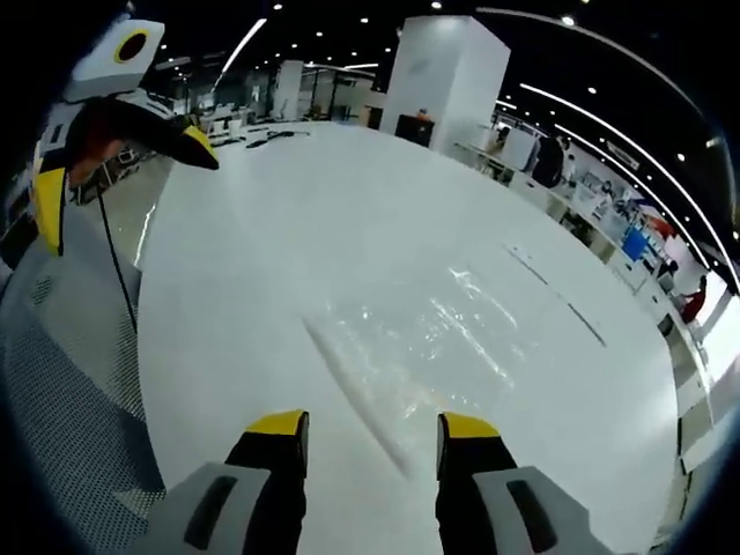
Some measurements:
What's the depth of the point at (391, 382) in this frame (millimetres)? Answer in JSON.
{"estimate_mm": 197}
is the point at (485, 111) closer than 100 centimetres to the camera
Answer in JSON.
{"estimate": false}
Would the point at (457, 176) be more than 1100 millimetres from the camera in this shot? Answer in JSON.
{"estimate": false}
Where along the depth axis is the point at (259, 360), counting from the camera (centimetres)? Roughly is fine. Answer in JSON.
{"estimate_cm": 19}
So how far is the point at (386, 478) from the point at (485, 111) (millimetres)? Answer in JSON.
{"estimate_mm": 3865}
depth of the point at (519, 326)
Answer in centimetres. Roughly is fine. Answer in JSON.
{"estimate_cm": 28}
